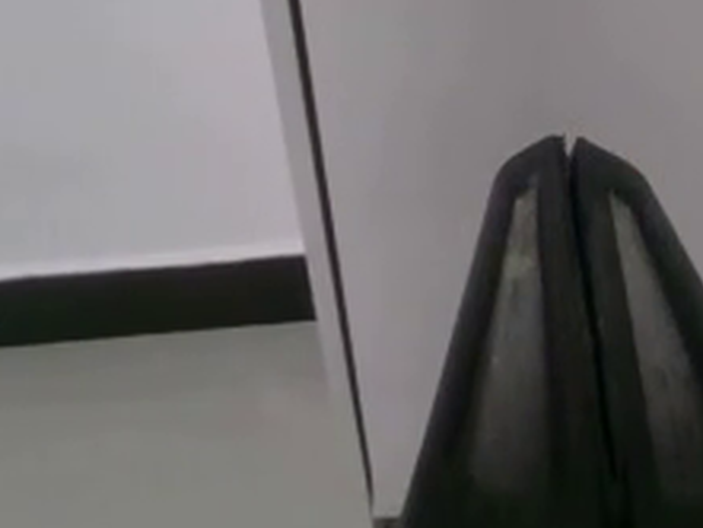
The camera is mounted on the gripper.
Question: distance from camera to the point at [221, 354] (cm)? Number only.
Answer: 71.5

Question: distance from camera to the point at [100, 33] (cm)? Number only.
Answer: 58.2

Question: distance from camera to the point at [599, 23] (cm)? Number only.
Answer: 30.6

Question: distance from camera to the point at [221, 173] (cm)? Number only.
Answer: 64.9

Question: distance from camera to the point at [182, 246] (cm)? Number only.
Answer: 68.8

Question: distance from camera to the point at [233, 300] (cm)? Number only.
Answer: 71.2

